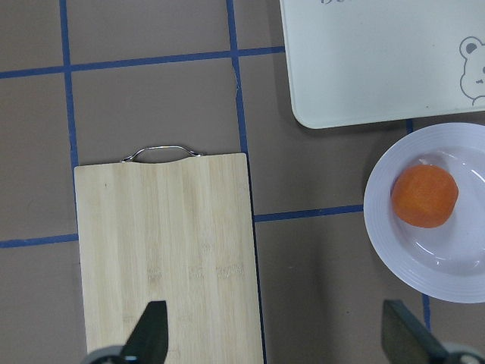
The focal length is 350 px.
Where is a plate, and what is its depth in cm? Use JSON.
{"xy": [440, 261], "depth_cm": 50.6}
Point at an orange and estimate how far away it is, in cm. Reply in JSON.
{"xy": [425, 191], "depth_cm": 46.1}
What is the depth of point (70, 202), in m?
0.501
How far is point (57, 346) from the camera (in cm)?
49.7
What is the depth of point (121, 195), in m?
0.490
